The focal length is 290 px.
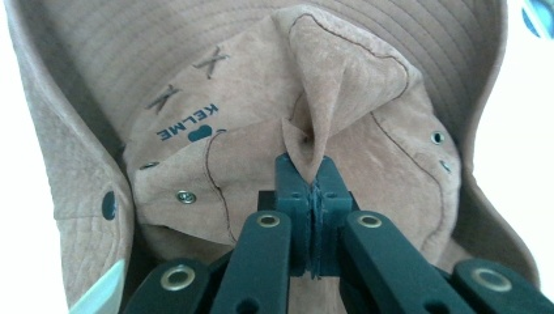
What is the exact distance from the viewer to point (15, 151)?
0.758 feet

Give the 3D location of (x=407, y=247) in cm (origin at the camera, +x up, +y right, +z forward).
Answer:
(-2.0, 2.8, 6.1)

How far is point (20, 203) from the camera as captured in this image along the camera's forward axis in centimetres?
22.7

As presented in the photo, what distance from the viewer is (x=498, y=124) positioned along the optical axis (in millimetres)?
253

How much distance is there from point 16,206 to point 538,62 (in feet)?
1.530

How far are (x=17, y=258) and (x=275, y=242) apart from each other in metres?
0.264

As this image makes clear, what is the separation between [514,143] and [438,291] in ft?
0.908

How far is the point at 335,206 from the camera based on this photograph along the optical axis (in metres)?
0.079

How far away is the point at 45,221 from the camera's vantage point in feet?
0.744

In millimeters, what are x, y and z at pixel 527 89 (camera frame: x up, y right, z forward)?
(61, 227, 255)

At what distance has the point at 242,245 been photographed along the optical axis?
0.062 metres

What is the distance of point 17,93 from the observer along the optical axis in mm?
234

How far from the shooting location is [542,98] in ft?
0.837

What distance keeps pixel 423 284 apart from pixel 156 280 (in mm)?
50

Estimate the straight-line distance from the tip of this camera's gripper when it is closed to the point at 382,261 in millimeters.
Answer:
59

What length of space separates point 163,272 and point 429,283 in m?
0.051

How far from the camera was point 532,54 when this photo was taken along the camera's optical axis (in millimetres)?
258

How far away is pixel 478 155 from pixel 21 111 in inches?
15.49

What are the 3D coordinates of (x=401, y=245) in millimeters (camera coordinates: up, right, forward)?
(-19, 27, 62)
